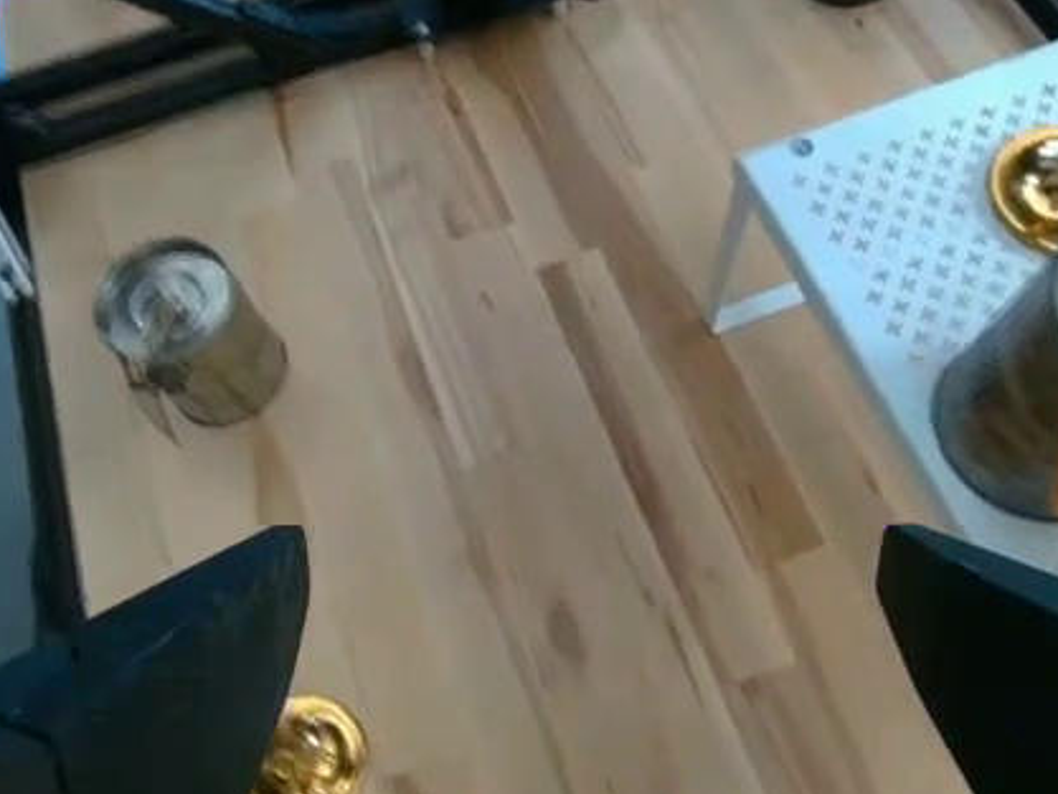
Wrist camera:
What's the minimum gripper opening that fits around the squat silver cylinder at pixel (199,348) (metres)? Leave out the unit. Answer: 0.076
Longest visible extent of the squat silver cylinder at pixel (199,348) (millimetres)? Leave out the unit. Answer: 114
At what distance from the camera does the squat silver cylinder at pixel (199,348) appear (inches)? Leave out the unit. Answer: 17.3
